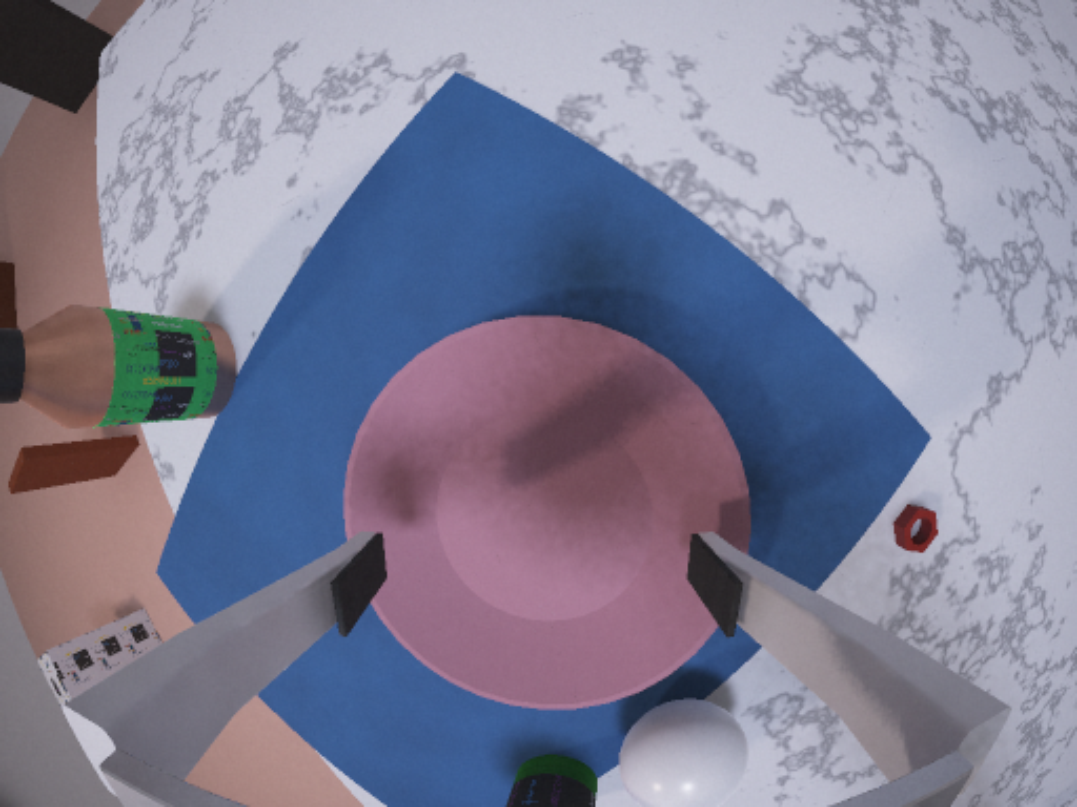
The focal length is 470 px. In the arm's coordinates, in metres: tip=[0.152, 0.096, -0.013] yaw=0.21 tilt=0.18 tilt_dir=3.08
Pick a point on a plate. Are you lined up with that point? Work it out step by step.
Plate: pixel (545, 509)
Where the gripper would land: (552, 530)
Gap right in the image ≈ -0.003 m
Gap up in the image ≈ 0.010 m
Image right, in the arm's axes = (cos(yaw), sin(yaw)) = (cos(0.21), sin(0.21)) = (0.978, 0.208)
Image up, in the arm's axes = (-sin(yaw), cos(yaw)) = (-0.208, 0.978)
Move = gap right × image right + gap up × image up = -0.003 × (0.978, 0.208) + 0.010 × (-0.208, 0.978) = (-0.005, 0.009) m
New position = tip + move = (0.152, 0.096) + (-0.005, 0.009) = (0.147, 0.105) m
Length of the move = √((-0.005)² + 0.009²) = 0.010 m
Lined up (within 0.02 m)? 0.010 < 0.02, so yes
